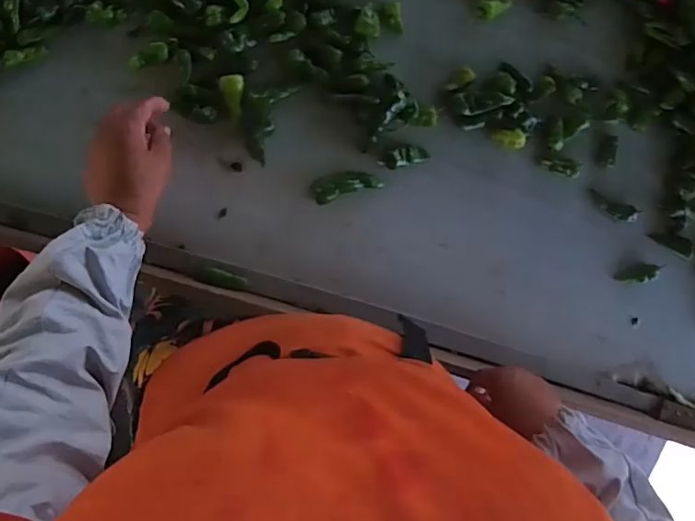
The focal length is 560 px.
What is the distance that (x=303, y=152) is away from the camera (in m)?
0.572

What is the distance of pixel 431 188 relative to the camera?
59.9 centimetres

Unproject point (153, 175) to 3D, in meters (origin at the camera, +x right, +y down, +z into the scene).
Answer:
(-0.171, -0.079, 0.481)

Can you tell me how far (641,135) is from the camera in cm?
64.2

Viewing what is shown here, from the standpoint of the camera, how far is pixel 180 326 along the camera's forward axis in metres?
0.590

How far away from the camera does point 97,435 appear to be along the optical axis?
336 mm

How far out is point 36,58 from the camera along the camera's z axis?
0.517m

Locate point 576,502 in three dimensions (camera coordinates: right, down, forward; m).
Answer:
(0.114, 0.111, 0.238)

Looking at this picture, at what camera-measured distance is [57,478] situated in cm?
27.9

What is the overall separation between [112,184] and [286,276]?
20.9 centimetres

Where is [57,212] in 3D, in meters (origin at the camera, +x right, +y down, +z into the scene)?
(-0.315, -0.061, 0.559)

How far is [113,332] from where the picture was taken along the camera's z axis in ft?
1.255

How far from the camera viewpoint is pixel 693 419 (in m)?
0.701
